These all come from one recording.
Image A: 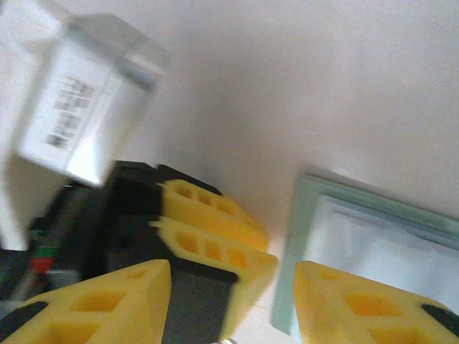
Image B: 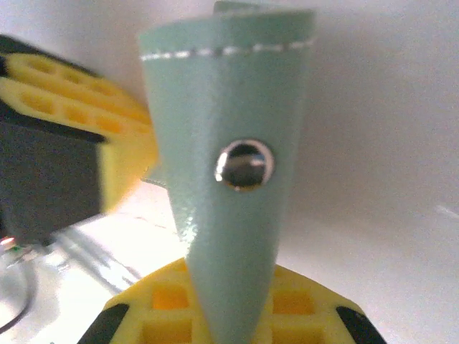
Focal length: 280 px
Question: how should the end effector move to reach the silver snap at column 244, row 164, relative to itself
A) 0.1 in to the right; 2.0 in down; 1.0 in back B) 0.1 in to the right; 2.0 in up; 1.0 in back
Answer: B

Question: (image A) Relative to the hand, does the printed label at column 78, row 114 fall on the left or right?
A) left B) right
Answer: A

